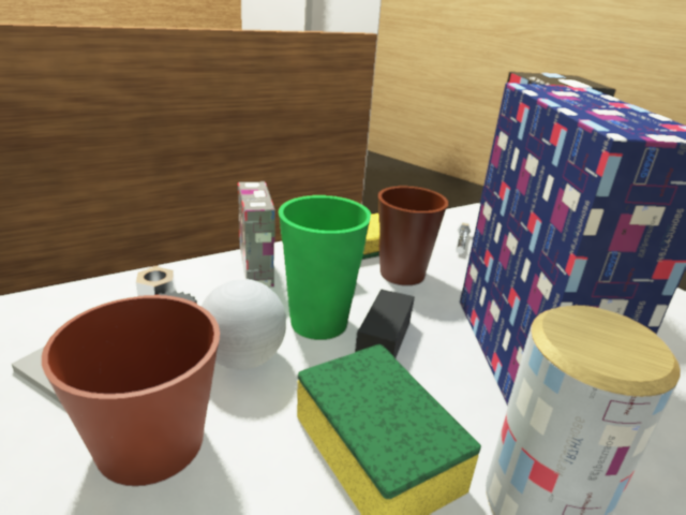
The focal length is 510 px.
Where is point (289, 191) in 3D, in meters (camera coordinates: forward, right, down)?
(0.973, -0.101, -0.126)

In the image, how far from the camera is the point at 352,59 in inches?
36.20

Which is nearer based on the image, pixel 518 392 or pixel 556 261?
pixel 518 392

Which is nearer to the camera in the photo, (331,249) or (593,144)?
(593,144)

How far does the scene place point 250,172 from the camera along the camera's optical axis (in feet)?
2.994

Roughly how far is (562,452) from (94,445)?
239mm

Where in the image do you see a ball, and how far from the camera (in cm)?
(247,323), 35.0 cm

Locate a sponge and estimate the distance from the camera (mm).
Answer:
[385, 435], 288 mm

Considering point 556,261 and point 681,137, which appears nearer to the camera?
point 681,137

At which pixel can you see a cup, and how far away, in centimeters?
[322,262], 38.1 centimeters

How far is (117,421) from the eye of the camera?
255 mm

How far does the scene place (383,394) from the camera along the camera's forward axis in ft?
1.039

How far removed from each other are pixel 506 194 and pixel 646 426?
20.0cm

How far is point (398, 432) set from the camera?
29.0cm

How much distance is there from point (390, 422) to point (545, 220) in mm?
158

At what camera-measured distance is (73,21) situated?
2.386 meters

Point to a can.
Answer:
(579, 413)

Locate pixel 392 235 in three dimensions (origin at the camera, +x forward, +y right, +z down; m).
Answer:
(0.485, 0.047, -0.021)

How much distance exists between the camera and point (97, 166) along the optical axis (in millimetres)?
776

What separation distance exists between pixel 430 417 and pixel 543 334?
0.307ft

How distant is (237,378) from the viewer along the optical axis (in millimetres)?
378
